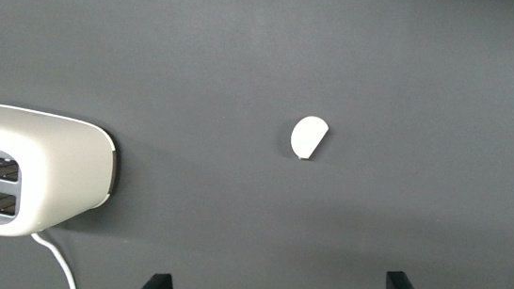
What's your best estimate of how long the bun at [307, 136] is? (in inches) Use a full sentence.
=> Taking its longest dimension, the bun at [307, 136] measures about 2.6 in.
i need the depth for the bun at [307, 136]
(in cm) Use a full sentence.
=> The range from the camera to the bun at [307, 136] is 53.0 cm.
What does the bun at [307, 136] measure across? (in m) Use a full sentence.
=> The real width of the bun at [307, 136] is roughly 0.044 m.
